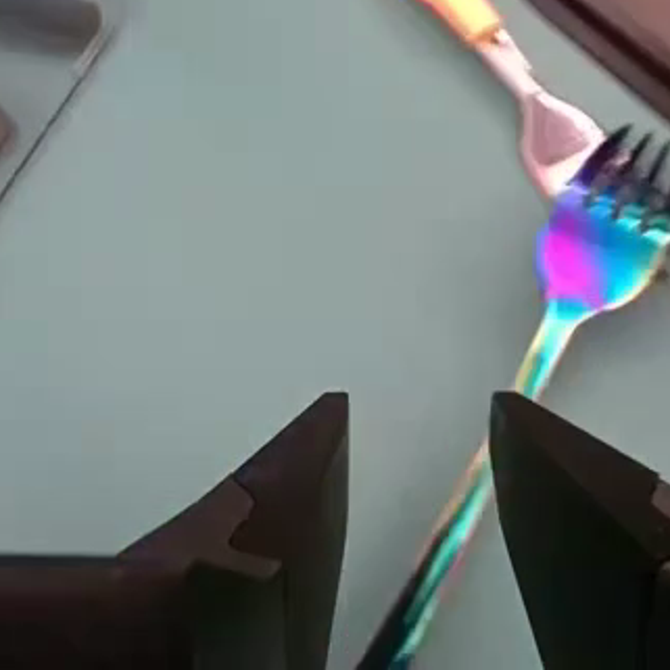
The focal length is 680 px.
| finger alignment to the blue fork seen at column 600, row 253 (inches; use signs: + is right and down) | (1.7, -0.6) |
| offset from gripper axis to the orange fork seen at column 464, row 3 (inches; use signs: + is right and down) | (0.9, -2.8) |
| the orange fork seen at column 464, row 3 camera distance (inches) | 7.8 |
